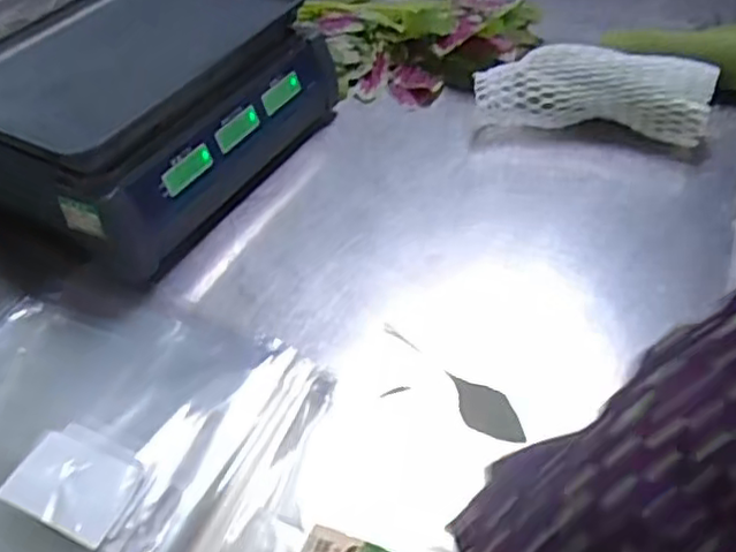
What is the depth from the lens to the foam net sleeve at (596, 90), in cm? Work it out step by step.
Edge pixels: (473, 78), (710, 105)
Real size across the line of sight ≈ 24.5 cm
Apparent size = √((710 − 473)² + (105 − 78)²) = 239 px
Focal length ≈ 730 px
Depth = focal length × real size / apparent size = 730 × 24.5 / 239 = 74.8 cm
